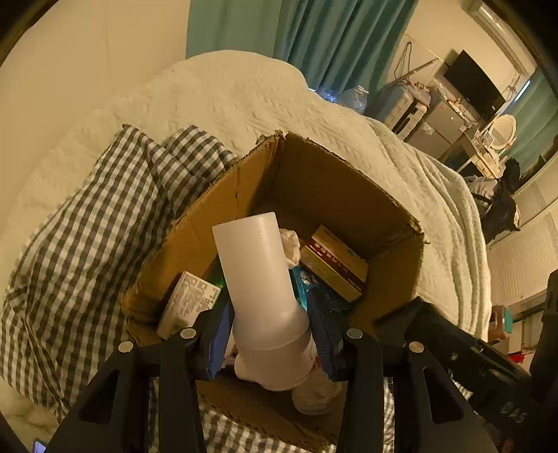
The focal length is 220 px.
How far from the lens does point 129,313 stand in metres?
0.140

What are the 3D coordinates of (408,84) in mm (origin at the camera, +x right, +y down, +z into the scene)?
(1201, -1336, 1207)

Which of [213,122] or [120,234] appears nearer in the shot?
[120,234]

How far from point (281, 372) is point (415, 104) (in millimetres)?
2007

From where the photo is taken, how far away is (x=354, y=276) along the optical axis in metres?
0.282

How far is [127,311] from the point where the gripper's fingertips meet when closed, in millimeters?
117

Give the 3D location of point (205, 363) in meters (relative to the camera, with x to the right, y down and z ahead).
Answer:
(-0.023, 0.044, 0.064)

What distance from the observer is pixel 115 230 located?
8.60 inches

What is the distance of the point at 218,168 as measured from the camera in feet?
1.015

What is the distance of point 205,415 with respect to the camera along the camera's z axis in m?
0.205

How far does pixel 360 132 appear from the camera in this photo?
521 millimetres

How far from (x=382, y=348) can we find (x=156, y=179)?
330mm

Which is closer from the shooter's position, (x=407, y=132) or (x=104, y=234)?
(x=104, y=234)

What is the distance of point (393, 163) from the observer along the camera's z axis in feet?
1.706

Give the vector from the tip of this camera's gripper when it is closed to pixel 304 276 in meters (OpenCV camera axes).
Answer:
(0.047, 0.017, 0.154)

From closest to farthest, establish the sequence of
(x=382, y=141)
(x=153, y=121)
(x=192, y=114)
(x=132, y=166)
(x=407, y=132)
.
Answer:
(x=132, y=166), (x=153, y=121), (x=192, y=114), (x=382, y=141), (x=407, y=132)

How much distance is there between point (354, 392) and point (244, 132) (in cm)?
43.1

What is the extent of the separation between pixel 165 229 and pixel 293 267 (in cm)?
19.2

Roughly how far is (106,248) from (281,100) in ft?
1.589

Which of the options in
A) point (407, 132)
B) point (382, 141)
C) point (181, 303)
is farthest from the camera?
point (407, 132)

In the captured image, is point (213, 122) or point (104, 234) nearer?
point (104, 234)

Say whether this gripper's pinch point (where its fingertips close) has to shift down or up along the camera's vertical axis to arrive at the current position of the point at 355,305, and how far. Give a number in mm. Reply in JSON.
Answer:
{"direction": "down", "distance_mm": 62}

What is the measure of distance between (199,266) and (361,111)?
1789 mm

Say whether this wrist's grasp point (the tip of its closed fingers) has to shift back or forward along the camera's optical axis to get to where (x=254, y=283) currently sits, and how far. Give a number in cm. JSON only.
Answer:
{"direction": "back", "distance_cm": 3.8}

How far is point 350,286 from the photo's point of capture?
0.276 meters

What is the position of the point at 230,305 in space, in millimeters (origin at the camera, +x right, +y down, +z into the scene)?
(-20, 33, 99)

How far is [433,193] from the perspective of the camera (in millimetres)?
499
